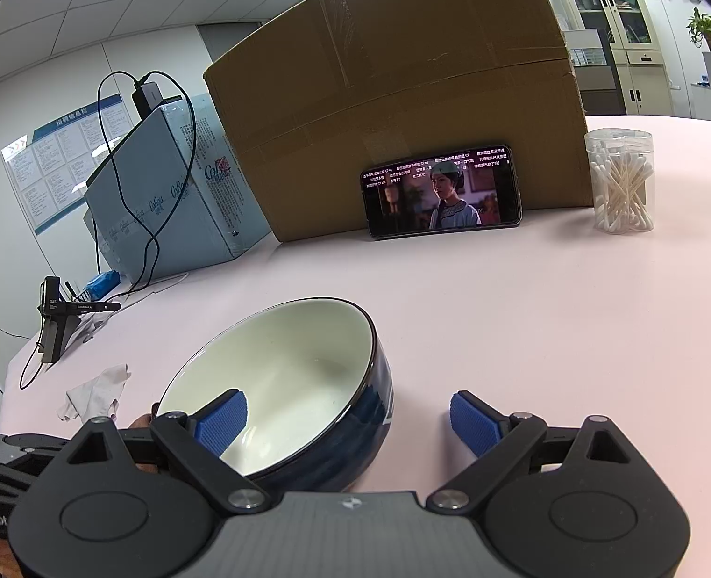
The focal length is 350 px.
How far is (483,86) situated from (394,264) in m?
0.199

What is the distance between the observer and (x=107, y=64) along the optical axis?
214.8 cm

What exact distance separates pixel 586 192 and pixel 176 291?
0.619 m

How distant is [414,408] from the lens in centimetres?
17.7

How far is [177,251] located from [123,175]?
200 millimetres

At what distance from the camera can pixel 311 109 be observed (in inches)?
14.77

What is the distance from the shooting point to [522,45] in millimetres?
235

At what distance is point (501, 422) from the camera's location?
94 mm

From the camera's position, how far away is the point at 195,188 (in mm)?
503

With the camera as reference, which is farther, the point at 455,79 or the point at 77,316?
the point at 77,316

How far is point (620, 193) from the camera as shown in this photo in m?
0.226

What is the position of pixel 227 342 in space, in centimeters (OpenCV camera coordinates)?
(-7.0, 2.9, 18.2)

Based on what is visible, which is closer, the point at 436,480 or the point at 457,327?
the point at 436,480

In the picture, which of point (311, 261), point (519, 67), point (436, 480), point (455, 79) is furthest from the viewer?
point (311, 261)

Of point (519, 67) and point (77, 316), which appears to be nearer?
point (519, 67)

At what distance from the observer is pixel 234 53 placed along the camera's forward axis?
36.7 centimetres

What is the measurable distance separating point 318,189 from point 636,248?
368mm

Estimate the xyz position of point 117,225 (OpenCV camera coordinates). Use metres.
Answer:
(-0.554, -0.158, 0.673)

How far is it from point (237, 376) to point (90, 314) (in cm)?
79.8

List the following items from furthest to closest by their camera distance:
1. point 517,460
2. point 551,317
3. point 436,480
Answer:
point 551,317 > point 436,480 > point 517,460

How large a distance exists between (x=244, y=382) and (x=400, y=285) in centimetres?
16.3

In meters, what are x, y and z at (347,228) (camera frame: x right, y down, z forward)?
(-0.010, -0.081, 0.462)

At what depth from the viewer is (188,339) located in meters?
0.359
